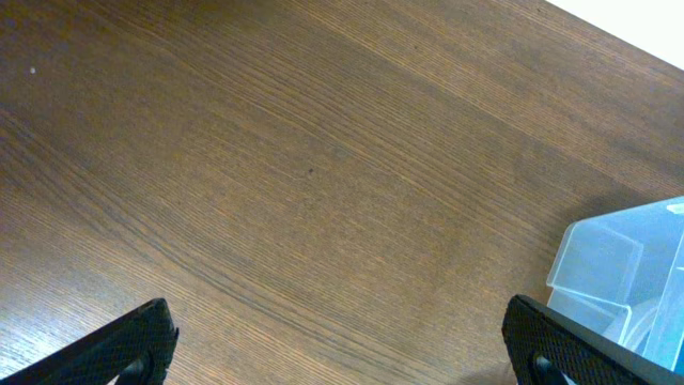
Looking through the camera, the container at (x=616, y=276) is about 12.7 inches away.
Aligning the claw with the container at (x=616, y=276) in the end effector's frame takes 10.1 inches to the right and 5.5 inches down.
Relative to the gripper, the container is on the right.
